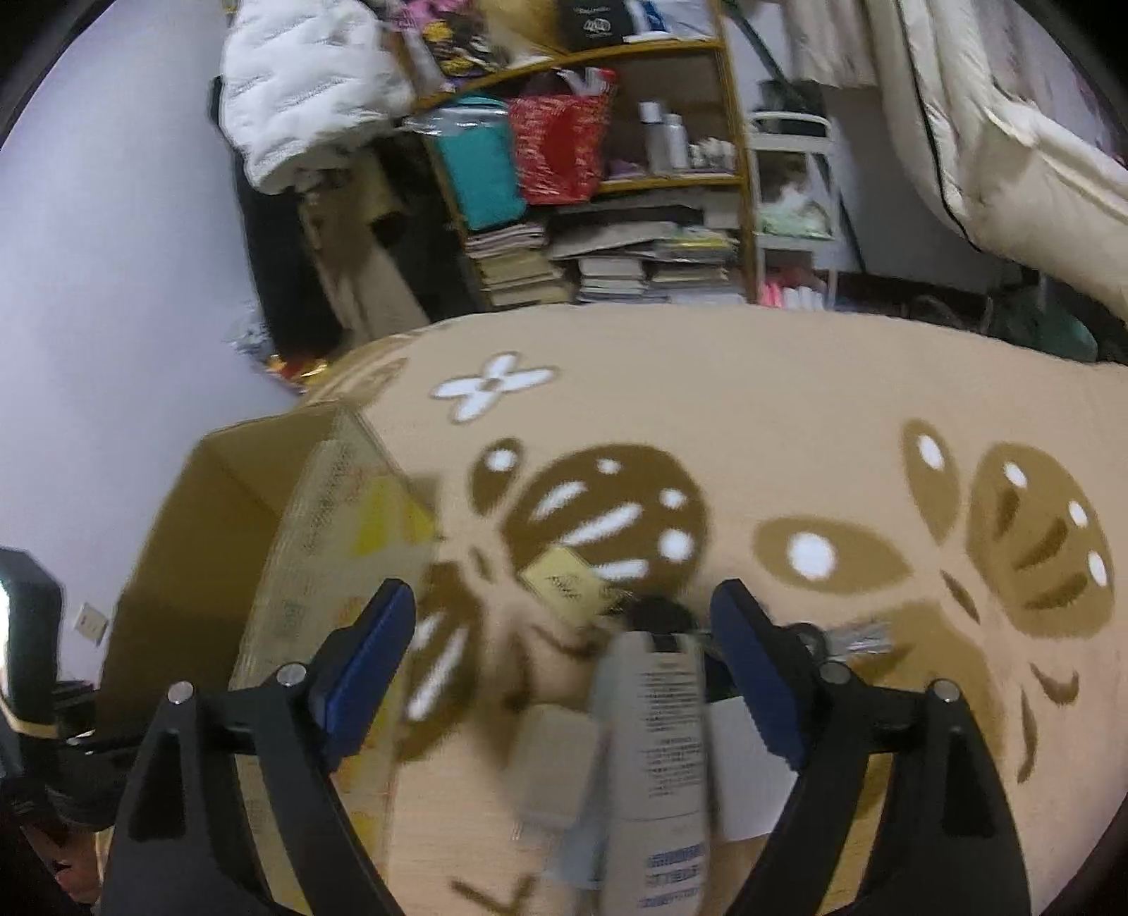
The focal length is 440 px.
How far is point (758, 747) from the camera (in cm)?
12.9
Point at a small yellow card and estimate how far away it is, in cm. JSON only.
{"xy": [562, 580], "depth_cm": 22.5}
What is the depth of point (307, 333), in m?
0.905
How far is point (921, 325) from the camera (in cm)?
29.9
